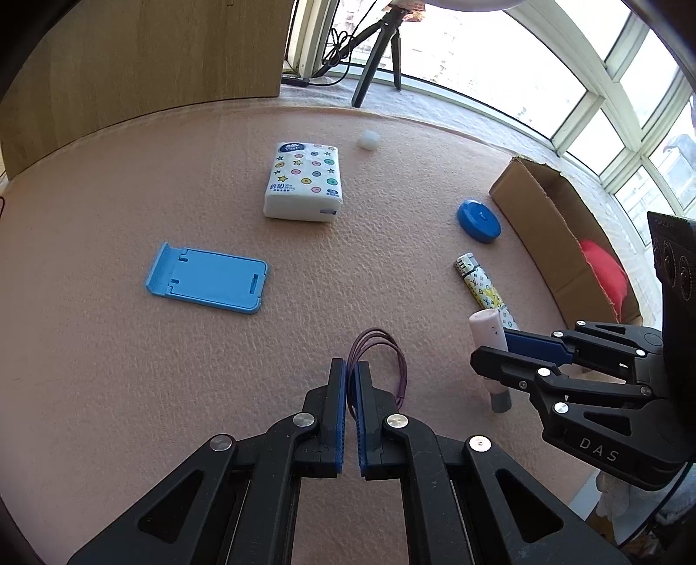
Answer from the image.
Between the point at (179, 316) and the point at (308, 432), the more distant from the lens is the point at (179, 316).
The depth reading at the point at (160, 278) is 142 millimeters.
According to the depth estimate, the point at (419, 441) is 69 millimeters from the camera.
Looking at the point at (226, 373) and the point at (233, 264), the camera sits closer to the point at (226, 373).
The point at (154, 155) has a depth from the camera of 194 millimeters.
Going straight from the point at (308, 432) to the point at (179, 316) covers 116 millimeters.
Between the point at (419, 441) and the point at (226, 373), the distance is 110 millimeters.
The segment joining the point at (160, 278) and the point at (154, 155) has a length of 165 millimeters.
